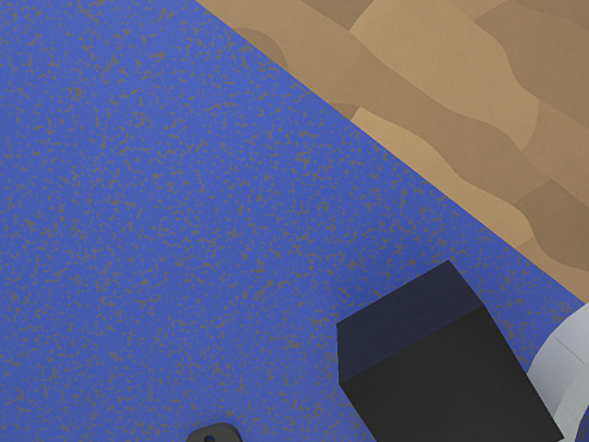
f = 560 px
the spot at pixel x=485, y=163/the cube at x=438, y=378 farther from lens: the spot at pixel x=485, y=163
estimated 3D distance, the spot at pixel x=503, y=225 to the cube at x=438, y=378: 5.9 cm
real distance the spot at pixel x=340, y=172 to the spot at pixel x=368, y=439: 9.3 cm
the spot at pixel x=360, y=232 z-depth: 18.1 cm
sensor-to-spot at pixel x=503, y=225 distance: 17.8 cm
